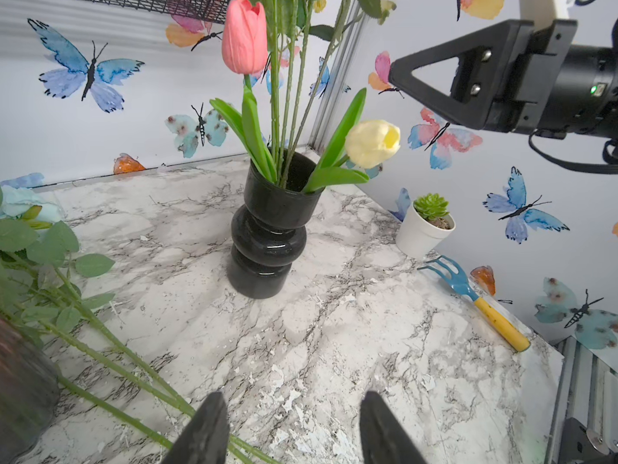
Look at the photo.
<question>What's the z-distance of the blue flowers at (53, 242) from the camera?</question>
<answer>34.1 cm.</answer>
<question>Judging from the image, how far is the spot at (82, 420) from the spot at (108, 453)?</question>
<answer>3.9 cm.</answer>
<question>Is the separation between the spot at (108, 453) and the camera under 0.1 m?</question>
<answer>No.</answer>
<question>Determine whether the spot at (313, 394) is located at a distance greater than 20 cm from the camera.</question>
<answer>Yes.</answer>
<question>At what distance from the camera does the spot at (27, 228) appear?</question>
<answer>31.4 cm.</answer>
